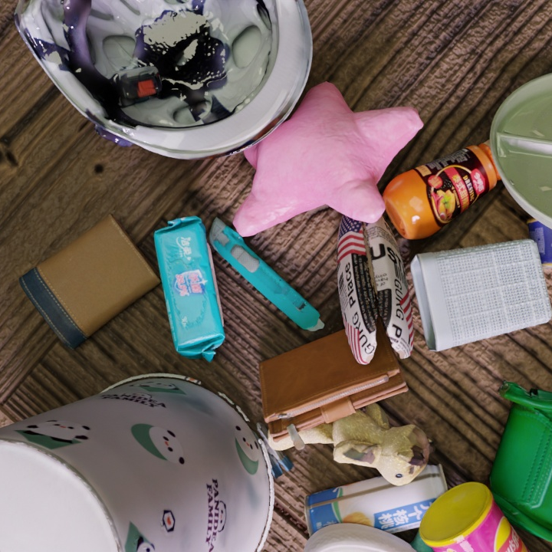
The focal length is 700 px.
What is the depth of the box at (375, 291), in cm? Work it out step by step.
Opposite edges: (344, 216), (368, 363)
Physical size: about 13.9 cm
Size in pixels = sqrt((368 - 344)^2 + (363 - 216)^2) = 149 px
Depth = focal length * physical size / size in pixels = 700 * 13.9 / 149 = 65.3 cm
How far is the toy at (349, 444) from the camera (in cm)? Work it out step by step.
Opposite edges: (270, 439), (413, 480)
Physical size: about 13.8 cm
Size in pixels = sqrt((413 - 270)^2 + (480 - 439)^2) = 149 px
Depth = focal length * physical size / size in pixels = 700 * 13.8 / 149 = 64.8 cm
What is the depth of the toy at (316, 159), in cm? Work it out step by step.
Opposite edges: (237, 231), (417, 112)
Physical size: about 20.9 cm
Size in pixels = sqrt((417 - 237)^2 + (231 - 112)^2) = 216 px
Depth = focal length * physical size / size in pixels = 700 * 20.9 / 216 = 67.7 cm
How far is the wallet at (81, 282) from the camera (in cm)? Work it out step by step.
Opposite edges: (42, 316), (134, 245)
Physical size: about 11.7 cm
Size in pixels = sqrt((134 - 42)^2 + (316 - 245)^2) = 116 px
Depth = focal length * physical size / size in pixels = 700 * 11.7 / 116 = 70.6 cm
